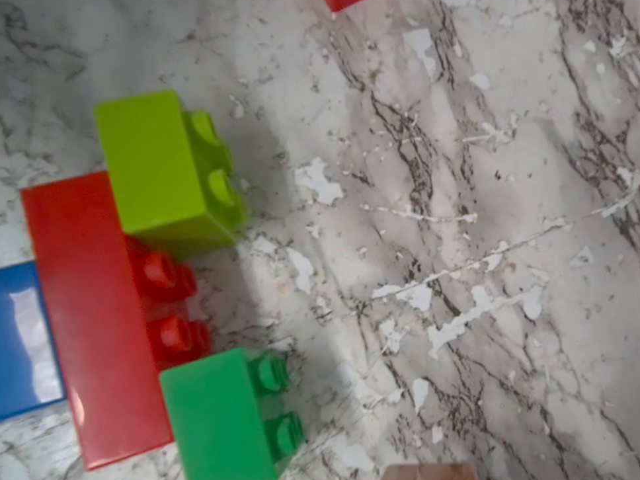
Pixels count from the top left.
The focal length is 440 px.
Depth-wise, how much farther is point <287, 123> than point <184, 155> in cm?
3.5 centimeters

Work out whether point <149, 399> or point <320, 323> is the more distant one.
point <320, 323>

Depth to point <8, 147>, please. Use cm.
16.4 centimeters

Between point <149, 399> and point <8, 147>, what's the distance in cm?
9.2 centimeters

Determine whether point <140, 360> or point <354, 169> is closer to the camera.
point <140, 360>

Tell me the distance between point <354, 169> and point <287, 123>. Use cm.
2.6 centimeters

